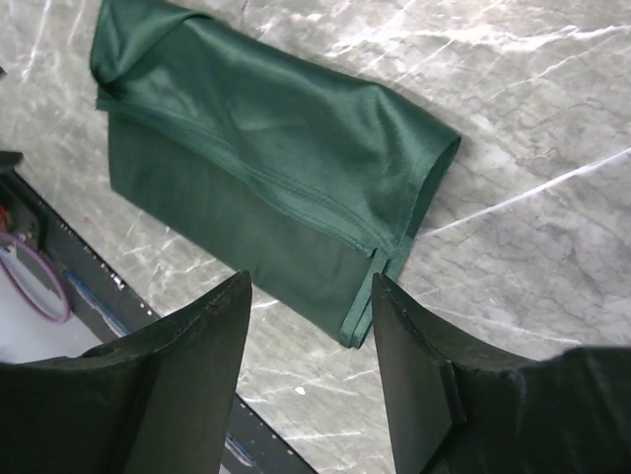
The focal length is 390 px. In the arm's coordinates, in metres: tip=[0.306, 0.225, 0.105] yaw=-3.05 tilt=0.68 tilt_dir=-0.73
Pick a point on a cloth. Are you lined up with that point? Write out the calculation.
Cloth: pixel (297, 168)
Where the gripper would land if lowered straight down: (386, 217)
Gap right in the image: about -0.056 m
Gap up in the image: about 0.022 m
Image right, in the arm's axes = (cos(yaw), sin(yaw)) = (cos(-3.05), sin(-3.05)) = (-0.996, -0.091)
Image up, in the arm's axes = (-sin(yaw), cos(yaw)) = (0.091, -0.996)
Move = gap right * image right + gap up * image up = -0.056 * (-0.996, -0.091) + 0.022 * (0.091, -0.996) = (0.058, -0.017) m
Target = tip + move = (0.306, 0.225) + (0.058, -0.017) = (0.364, 0.208) m
Length of the move = sqrt(0.058^2 + (-0.017)^2) = 0.060 m
Lined up (within 0.02 m)? 0.060 >= 0.02, so no
